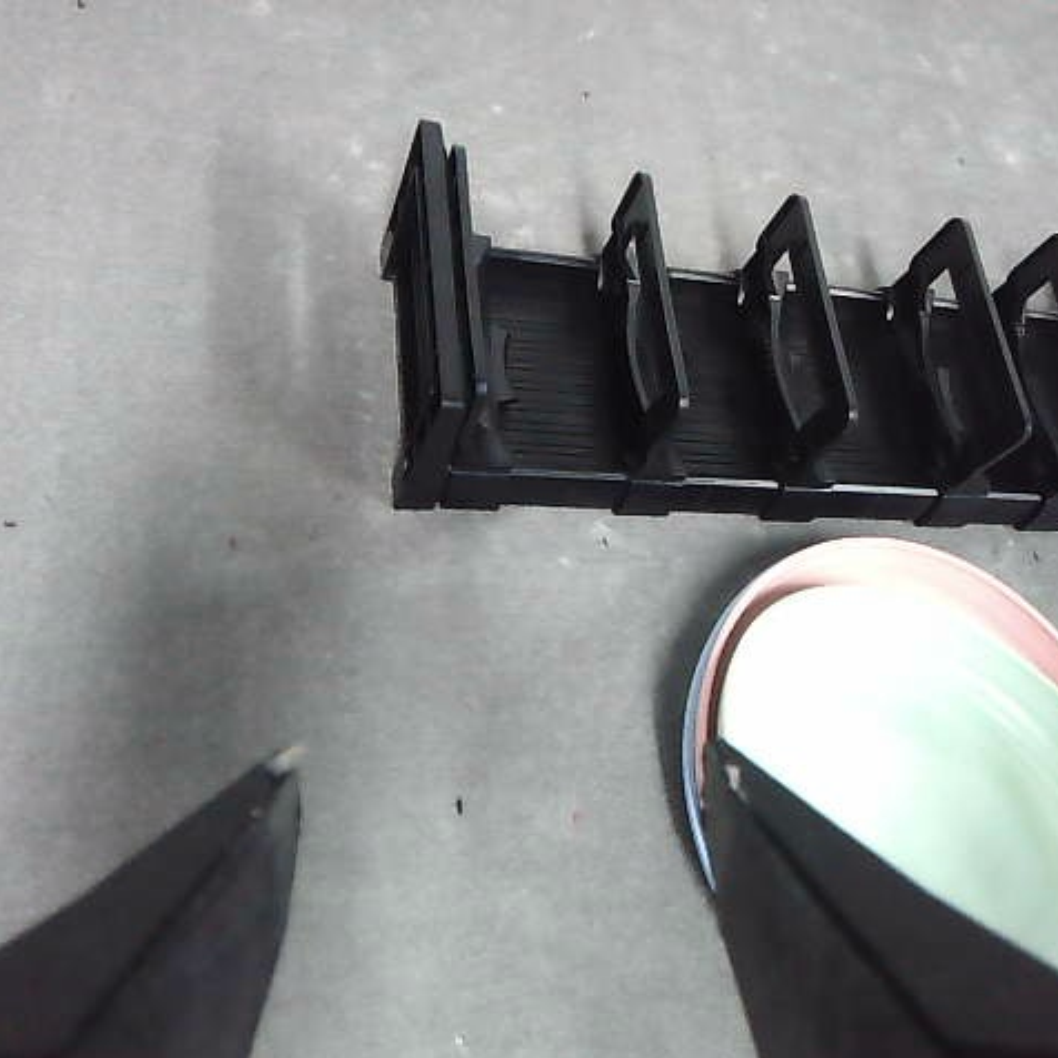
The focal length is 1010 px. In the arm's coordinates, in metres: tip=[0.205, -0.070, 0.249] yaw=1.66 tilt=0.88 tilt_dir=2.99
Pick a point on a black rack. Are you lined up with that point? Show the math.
Black rack: at (776, 390)
Going straight down, the gripper lands at: (308, 961)
Error right in the image ≈ 0.175 m
Error up in the image ≈ 0.225 m
Image right, in the arm's axes = (cos(yaw), sin(yaw)) = (cos(1.66), sin(1.66)) = (-0.089, 0.996)
Image up, in the arm's axes = (-sin(yaw), cos(yaw)) = (-0.996, -0.089)
Move = error right · image right + error up · image up = 0.175 · (-0.089, 0.996) + 0.225 · (-0.996, -0.089) = (-0.240, 0.154) m
New position = tip + move = (0.205, -0.070) + (-0.240, 0.154) = (-0.035, 0.084) m
Distance to move = √((-0.240)² + 0.154²) = 0.285 m
Lined up (within 0.02 m)? 0.285 ≥ 0.02, so no
